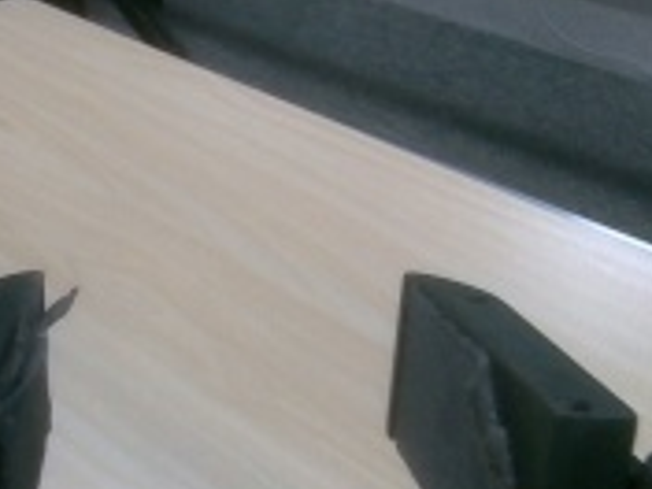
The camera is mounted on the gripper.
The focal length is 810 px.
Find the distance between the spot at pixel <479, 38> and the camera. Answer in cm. Somewhere near 165.6 cm.
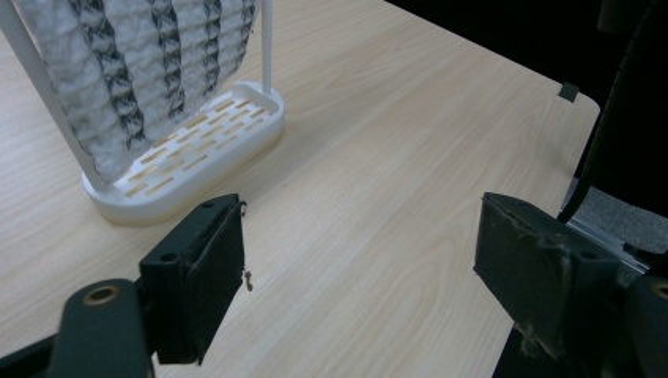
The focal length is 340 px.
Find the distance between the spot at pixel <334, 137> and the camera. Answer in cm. Somewhere near 31.6 cm.
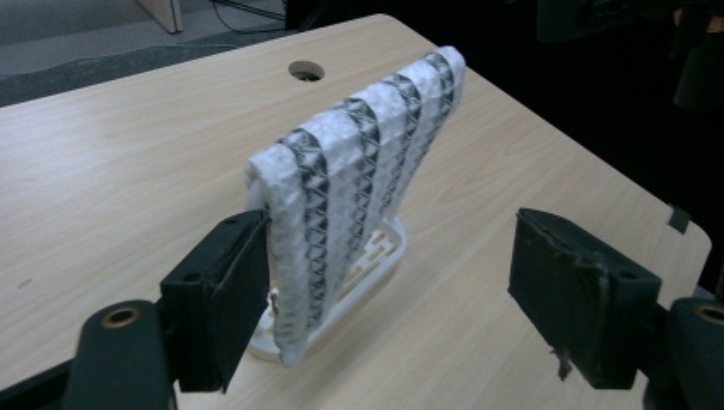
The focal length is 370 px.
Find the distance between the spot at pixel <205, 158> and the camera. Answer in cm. Somewhere near 37.3 cm.
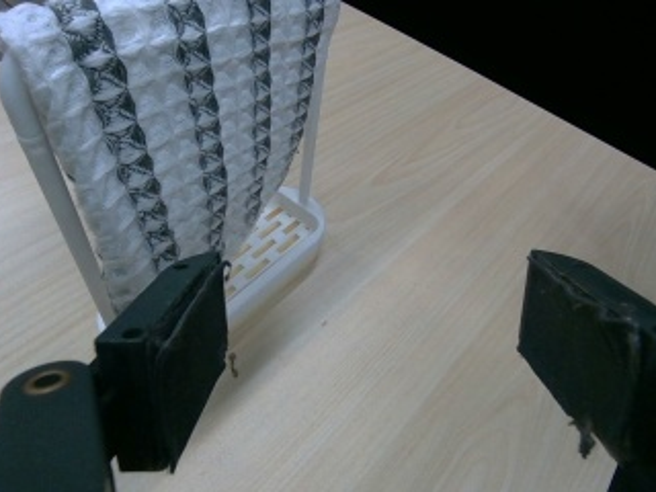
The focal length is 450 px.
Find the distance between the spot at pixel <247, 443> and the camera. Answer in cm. Somewhere near 24.0 cm.
